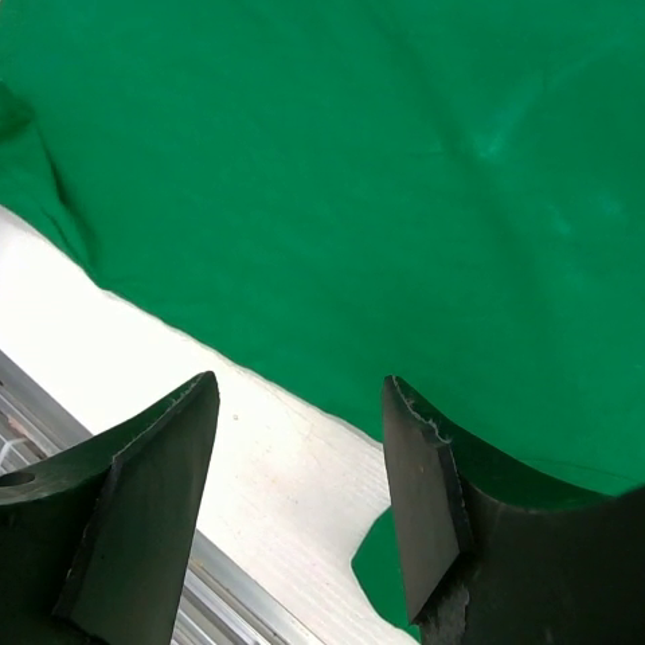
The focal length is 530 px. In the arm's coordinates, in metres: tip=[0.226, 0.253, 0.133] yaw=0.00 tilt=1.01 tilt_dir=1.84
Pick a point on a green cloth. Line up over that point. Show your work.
Green cloth: at (483, 200)
Spot straight below the gripper: (399, 381)
Gap right in the picture ≈ 0.041 m
Gap up in the picture ≈ 0.083 m
Picture right, in the arm's axes = (cos(yaw), sin(yaw)) = (cos(0.00), sin(0.00)) = (1.000, 0.000)
Picture up, in the arm's axes = (-sin(yaw), cos(yaw)) = (0.000, 1.000)
Move = gap right * picture right + gap up * picture up = 0.041 * (1.000, 0.000) + 0.083 * (0.000, 1.000) = (0.041, 0.083) m
Goal = tip + move = (0.226, 0.253) + (0.041, 0.083) = (0.267, 0.336) m
Length of the move = sqrt(0.041^2 + 0.083^2) = 0.093 m
Lined up before the move (within 0.02 m)? 0.093 >= 0.02, so no
